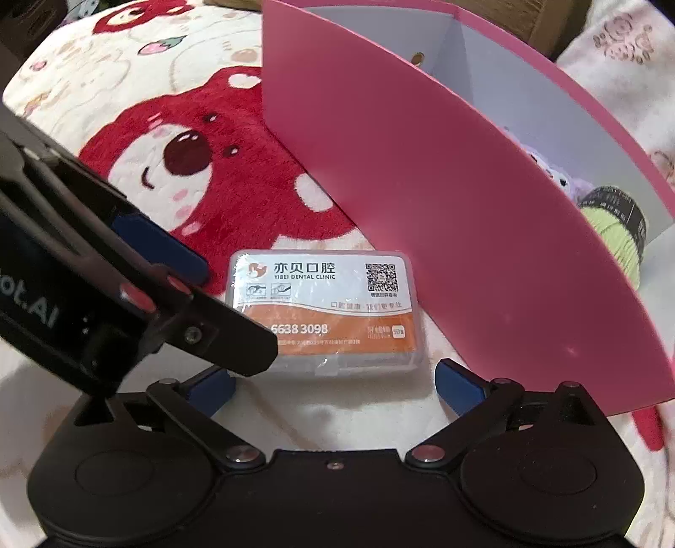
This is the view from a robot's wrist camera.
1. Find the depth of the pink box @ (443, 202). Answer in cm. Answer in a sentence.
The depth is 11.9 cm.
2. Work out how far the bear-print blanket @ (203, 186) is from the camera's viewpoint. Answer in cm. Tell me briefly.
Close to 18.5 cm.
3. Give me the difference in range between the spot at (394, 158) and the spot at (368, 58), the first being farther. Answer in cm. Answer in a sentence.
My estimate is 2.5 cm.
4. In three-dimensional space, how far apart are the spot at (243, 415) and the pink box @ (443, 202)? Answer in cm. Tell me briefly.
Best guess: 12.8 cm.
